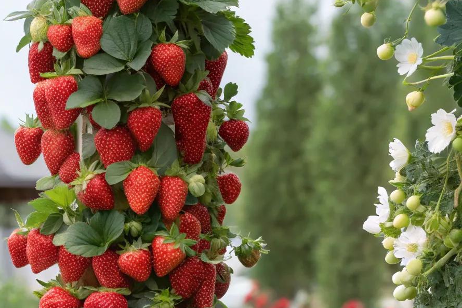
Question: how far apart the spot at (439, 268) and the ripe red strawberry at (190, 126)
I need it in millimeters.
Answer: 238

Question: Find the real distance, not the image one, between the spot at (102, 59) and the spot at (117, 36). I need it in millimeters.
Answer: 22

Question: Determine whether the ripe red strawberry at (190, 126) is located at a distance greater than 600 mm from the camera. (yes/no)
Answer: yes

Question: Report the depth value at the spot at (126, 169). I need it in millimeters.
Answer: 1119

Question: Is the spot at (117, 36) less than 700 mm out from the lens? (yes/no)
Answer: no

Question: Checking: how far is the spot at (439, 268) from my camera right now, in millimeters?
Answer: 1138

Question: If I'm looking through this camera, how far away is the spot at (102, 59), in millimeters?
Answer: 1121

